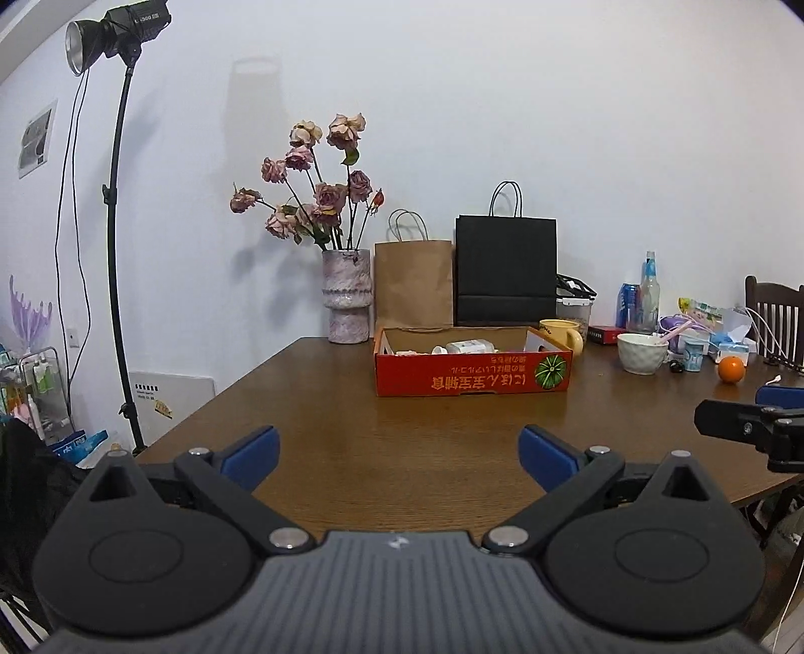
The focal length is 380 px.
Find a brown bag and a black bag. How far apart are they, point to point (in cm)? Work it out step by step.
Brown bag: pixel (411, 271), depth: about 95.5 cm
Black bag: pixel (503, 257), depth: about 88.0 cm
Gap across the image: about 22.4 cm
Depth gap = 95.5 - 88.0 = 7.5 cm
Total distance = sqrt(gap across the image^2 + depth gap^2) = sqrt(22.4^2 + 7.5^2) = 23.6 cm
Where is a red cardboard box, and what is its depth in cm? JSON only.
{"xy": [528, 361], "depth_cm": 57.4}
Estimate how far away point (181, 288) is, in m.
1.083
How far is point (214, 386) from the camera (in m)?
1.140
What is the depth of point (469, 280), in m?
0.898
